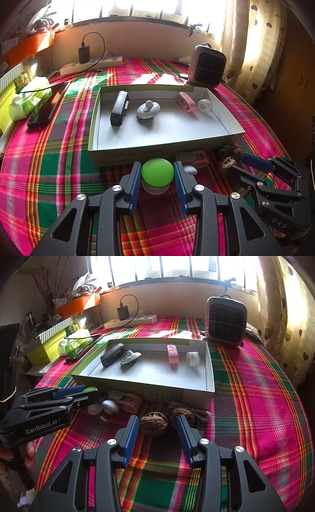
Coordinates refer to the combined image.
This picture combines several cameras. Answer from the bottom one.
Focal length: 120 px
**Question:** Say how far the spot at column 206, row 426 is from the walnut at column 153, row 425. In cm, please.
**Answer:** 6.8 cm

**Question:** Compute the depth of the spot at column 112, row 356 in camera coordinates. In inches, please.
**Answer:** 9.5 in

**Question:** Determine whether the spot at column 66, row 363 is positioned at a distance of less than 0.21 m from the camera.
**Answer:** No

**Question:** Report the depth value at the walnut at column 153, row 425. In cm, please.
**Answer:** 12.4 cm

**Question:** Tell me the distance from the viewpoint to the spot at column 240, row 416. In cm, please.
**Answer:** 13.9 cm

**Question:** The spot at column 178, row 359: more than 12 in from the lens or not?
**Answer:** No

